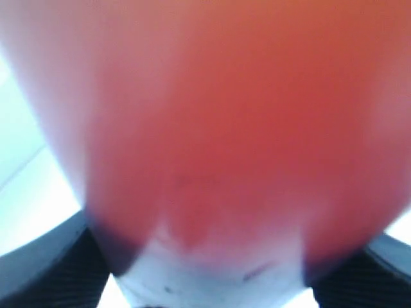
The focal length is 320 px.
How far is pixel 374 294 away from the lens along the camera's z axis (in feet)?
0.25

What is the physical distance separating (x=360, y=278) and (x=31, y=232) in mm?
343

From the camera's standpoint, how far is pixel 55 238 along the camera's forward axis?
0.268 feet

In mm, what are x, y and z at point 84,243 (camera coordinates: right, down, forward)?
(-32, 28, 85)

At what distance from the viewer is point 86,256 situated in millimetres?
87

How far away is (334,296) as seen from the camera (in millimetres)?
91

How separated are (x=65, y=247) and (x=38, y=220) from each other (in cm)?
30.6

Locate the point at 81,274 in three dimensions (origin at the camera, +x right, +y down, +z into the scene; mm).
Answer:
(-33, 36, 85)

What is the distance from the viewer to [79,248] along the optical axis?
0.272 feet

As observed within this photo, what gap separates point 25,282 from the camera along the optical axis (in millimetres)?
65

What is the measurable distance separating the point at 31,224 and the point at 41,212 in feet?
0.05

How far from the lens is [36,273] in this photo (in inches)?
2.66

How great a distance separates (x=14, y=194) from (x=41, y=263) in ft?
1.20

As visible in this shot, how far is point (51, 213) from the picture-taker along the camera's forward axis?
342 millimetres

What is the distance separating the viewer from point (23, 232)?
33.8cm

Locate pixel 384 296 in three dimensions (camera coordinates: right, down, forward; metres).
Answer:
(0.041, 0.036, 0.073)
